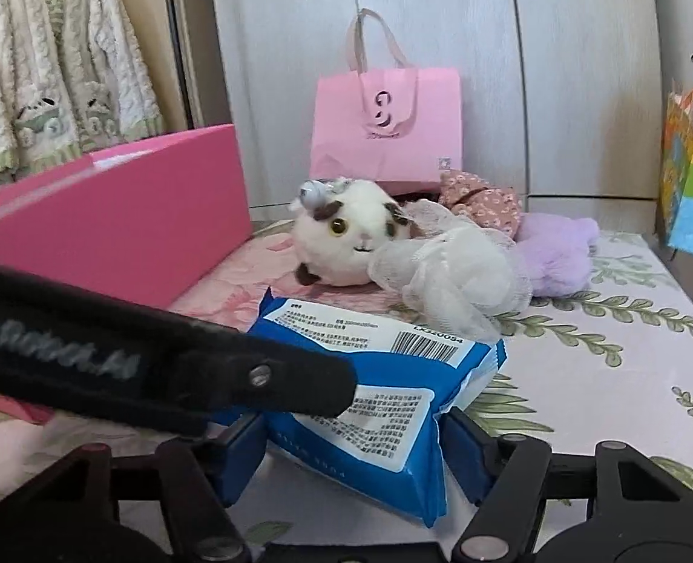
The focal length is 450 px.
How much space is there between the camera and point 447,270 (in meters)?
0.22

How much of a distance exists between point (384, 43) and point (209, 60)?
574 mm

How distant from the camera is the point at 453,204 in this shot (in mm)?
305

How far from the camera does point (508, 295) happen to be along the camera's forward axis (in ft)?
0.65

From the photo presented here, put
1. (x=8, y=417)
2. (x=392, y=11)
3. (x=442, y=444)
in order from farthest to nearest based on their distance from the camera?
(x=392, y=11) > (x=8, y=417) > (x=442, y=444)

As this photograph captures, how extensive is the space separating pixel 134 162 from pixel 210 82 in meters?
1.11

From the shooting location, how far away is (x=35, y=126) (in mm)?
839

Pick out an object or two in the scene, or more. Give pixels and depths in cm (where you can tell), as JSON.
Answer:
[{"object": "white mesh pouf", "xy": [453, 269]}, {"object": "cardigan", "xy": [53, 69], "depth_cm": 84.7}, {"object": "floral pink cloth", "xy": [483, 203], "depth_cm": 29.4}, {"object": "pink paper bag", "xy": [389, 130], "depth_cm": 88.4}, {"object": "pink open box", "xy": [101, 227], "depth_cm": 24.2}, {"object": "purple plush", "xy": [561, 251], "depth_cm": 24.7}]

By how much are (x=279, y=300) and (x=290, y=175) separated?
95.3 centimetres

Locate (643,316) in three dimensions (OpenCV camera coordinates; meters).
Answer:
(0.179, 0.018, 0.228)

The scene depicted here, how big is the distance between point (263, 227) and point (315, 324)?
0.963 ft

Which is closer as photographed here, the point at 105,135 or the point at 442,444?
the point at 442,444

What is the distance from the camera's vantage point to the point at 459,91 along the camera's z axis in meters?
0.83

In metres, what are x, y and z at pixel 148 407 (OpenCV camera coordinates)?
(-0.031, 0.019, 0.064)

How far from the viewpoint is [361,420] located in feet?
0.42

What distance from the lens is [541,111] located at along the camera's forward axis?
899 mm

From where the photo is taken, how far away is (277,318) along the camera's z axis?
0.18 m

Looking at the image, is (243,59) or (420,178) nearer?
(420,178)
